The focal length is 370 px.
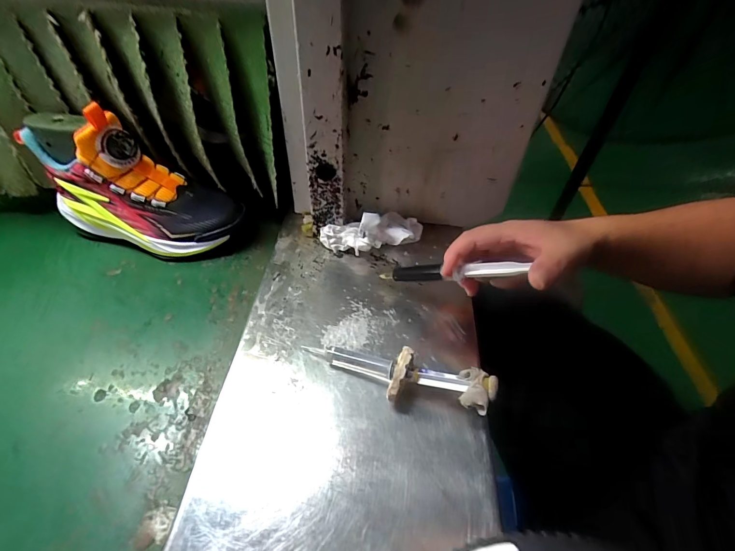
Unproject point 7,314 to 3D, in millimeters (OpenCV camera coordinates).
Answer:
(-386, 42, 398)

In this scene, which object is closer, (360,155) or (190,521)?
(190,521)

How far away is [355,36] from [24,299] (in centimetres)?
44.8

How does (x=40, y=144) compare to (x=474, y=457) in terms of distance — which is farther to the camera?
(x=40, y=144)

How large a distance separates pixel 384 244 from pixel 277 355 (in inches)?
7.34

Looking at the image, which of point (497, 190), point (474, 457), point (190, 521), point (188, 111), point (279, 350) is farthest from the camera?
point (497, 190)

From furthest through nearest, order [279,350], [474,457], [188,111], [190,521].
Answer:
1. [188,111]
2. [279,350]
3. [474,457]
4. [190,521]

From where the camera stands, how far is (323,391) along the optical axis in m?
0.334

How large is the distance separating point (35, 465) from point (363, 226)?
0.362m

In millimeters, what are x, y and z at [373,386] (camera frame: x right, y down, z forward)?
(5, 101, 337)

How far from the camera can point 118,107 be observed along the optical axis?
16.23 inches

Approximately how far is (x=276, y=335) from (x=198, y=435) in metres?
0.110

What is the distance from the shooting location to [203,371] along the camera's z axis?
0.374 m

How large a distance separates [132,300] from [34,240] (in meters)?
0.174

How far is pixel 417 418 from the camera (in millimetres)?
322

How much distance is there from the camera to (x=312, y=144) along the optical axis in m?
0.372

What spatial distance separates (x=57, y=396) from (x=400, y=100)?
433 mm

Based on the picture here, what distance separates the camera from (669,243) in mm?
341

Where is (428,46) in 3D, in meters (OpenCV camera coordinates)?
(0.053, -0.201, 0.325)

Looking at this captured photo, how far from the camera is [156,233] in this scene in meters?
0.445

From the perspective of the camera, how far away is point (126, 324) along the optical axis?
1.336 ft

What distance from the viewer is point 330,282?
42.1cm
